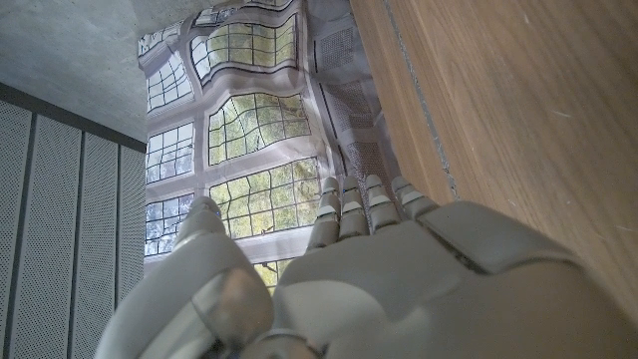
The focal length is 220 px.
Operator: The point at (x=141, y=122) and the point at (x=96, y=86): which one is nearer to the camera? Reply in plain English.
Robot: Between the point at (x=141, y=122) and the point at (x=96, y=86), the one closer to the camera is the point at (x=96, y=86).
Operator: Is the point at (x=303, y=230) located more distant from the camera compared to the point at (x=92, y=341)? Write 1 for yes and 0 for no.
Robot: 0
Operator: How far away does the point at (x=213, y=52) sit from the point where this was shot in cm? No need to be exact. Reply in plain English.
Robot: The camera's distance to the point at (x=213, y=52) comes out to 70 centimetres.
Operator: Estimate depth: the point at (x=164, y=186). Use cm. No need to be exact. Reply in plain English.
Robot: The range from the camera to the point at (x=164, y=186) is 74 centimetres.
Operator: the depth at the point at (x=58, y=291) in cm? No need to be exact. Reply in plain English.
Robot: The image puts the point at (x=58, y=291) at a depth of 104 centimetres.
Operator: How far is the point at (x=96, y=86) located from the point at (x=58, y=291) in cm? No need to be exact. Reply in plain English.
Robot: Between the point at (x=96, y=86) and the point at (x=58, y=291), the distance is 93 centimetres.
